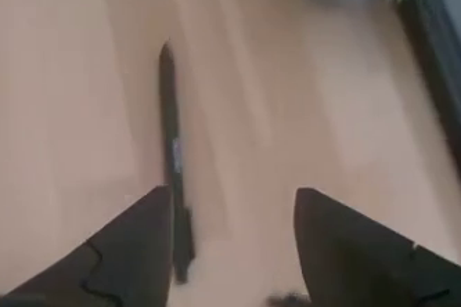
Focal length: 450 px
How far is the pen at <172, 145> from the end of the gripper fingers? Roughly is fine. 16 cm
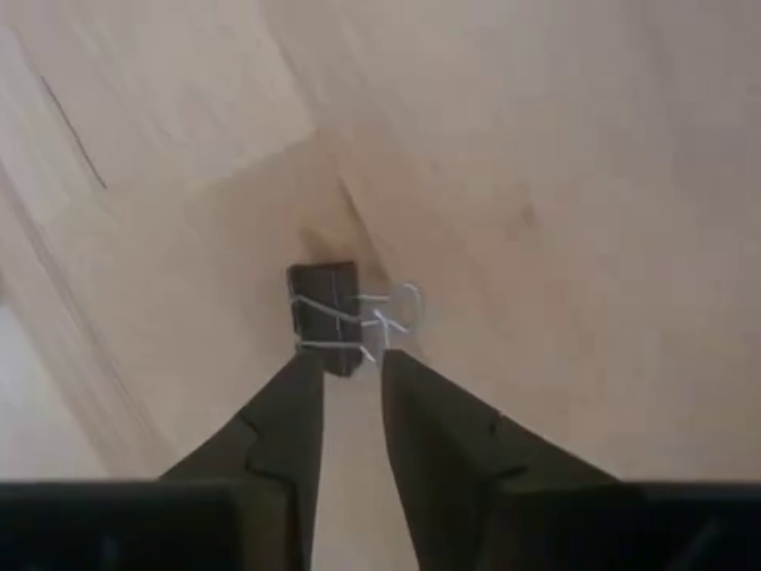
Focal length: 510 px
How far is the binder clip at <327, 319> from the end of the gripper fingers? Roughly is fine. 4 cm
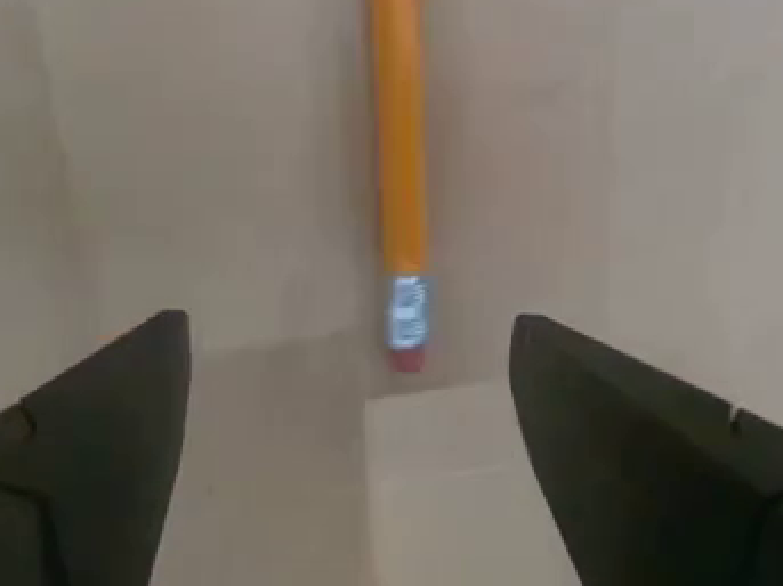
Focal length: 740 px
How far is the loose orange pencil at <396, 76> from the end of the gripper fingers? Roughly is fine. 4 cm
